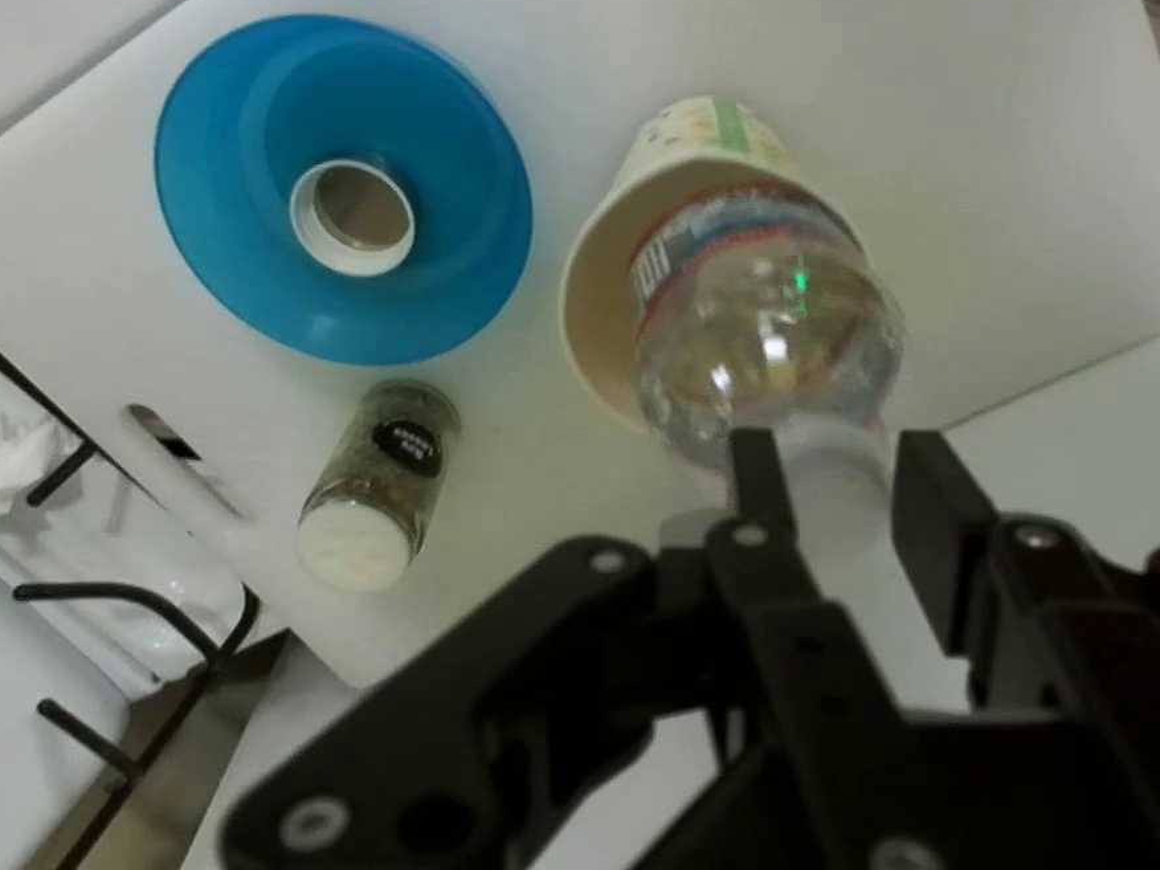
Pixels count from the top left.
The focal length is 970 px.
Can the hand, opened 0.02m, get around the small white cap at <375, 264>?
No
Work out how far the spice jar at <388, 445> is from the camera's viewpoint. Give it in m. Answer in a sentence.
The depth of the spice jar at <388, 445> is 0.361m.
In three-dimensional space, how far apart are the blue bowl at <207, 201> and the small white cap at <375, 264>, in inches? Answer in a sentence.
Between the blue bowl at <207, 201> and the small white cap at <375, 264>, the distance is 2.4in.
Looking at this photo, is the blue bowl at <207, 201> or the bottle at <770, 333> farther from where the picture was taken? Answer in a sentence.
When the blue bowl at <207, 201> and the bottle at <770, 333> are compared by camera distance, the farther is the blue bowl.
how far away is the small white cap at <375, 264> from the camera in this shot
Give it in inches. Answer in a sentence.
Along the camera's viewing axis, the small white cap at <375, 264> is 14.3in out.
